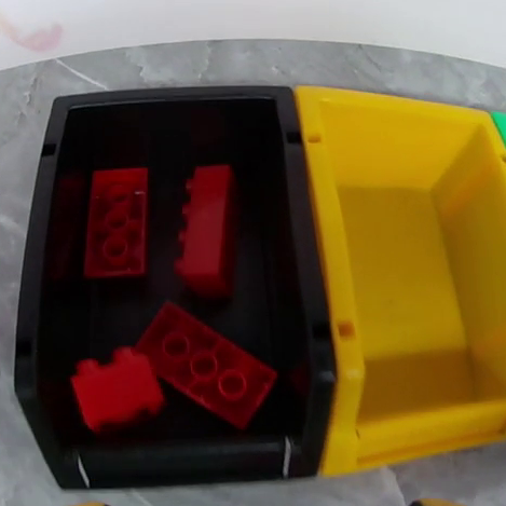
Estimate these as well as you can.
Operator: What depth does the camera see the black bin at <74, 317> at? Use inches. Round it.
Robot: 8 in
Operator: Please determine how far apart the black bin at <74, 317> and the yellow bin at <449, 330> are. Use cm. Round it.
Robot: 21 cm
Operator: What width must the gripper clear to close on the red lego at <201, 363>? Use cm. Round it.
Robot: 3 cm
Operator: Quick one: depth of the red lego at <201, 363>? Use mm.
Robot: 212 mm
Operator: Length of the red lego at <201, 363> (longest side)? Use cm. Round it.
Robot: 6 cm
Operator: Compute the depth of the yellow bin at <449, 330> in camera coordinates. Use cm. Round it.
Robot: 26 cm
